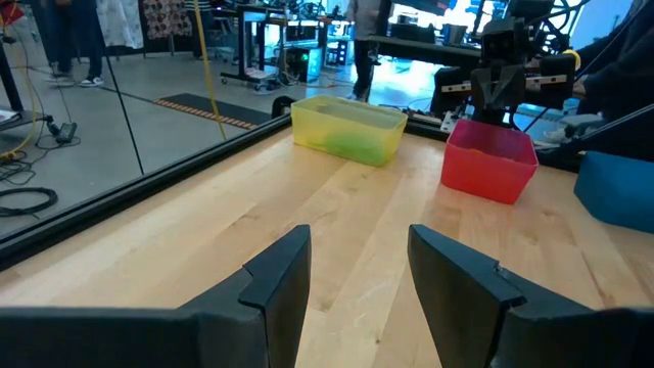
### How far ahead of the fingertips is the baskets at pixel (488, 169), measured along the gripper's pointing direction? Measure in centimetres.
The baskets at pixel (488, 169): 35.8 centimetres.

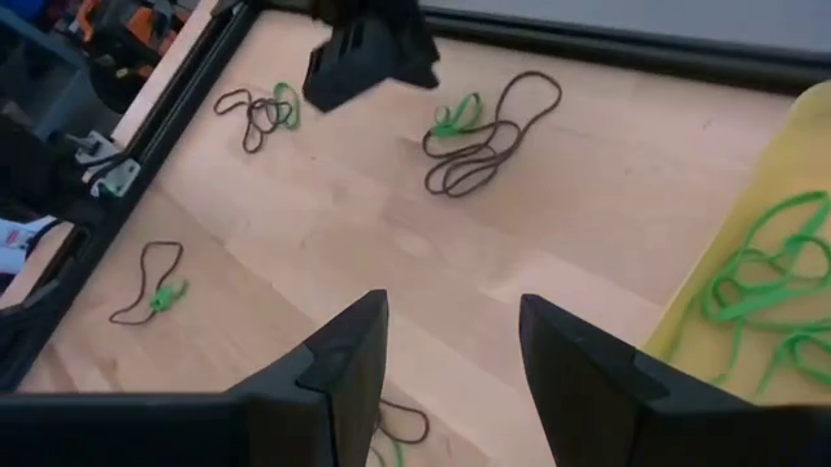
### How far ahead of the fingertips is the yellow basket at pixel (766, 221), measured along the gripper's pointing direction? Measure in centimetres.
The yellow basket at pixel (766, 221): 14.1 centimetres.

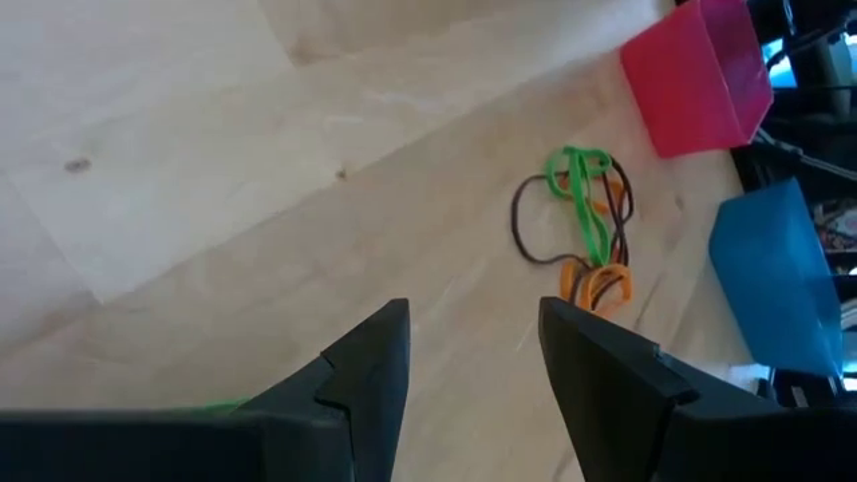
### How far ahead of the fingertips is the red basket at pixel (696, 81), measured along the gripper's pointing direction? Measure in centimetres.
The red basket at pixel (696, 81): 27.7 centimetres.

